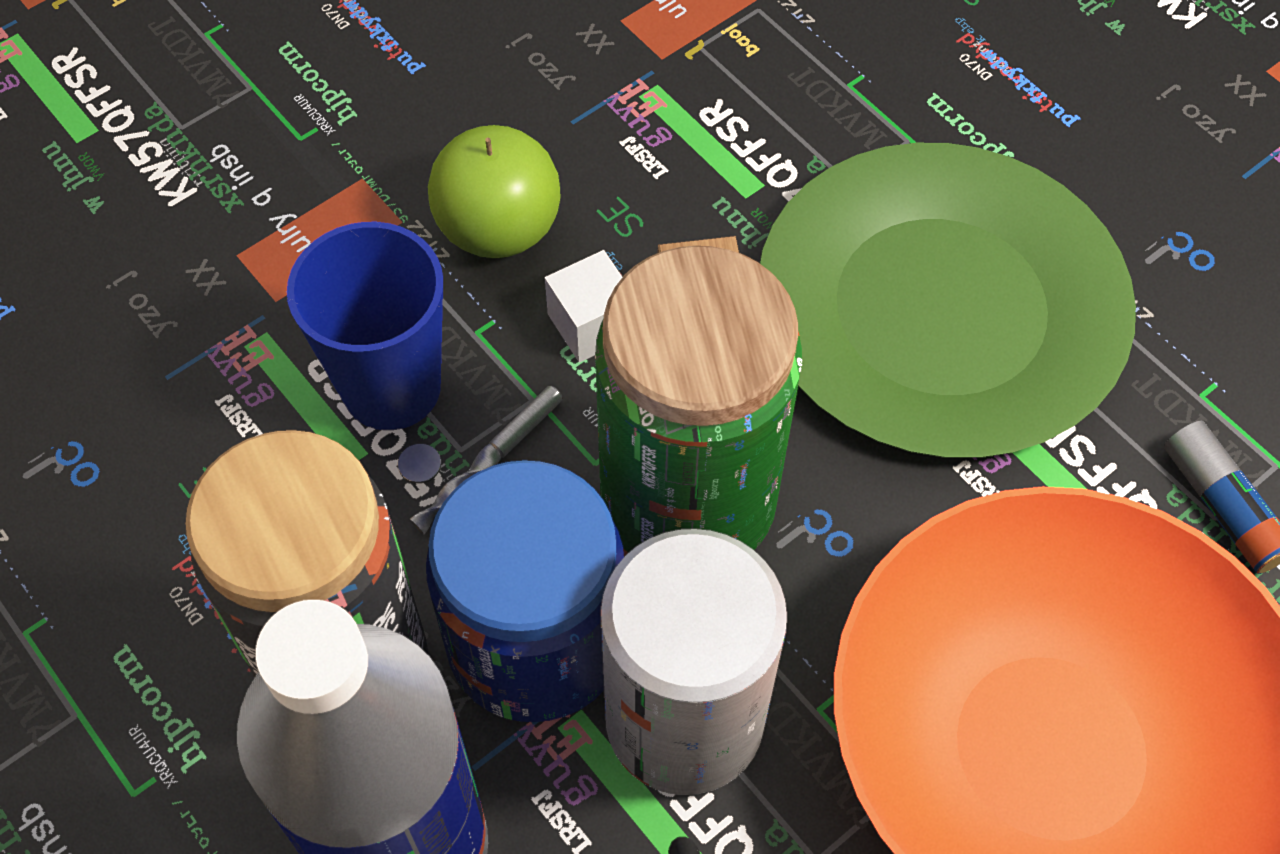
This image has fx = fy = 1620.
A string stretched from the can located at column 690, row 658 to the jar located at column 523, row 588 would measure 73 mm.
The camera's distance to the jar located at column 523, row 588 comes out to 598 mm.
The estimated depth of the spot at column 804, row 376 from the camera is 744 mm.
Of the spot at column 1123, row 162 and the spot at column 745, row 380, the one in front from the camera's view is the spot at column 745, row 380.
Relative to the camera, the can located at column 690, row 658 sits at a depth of 564 mm.
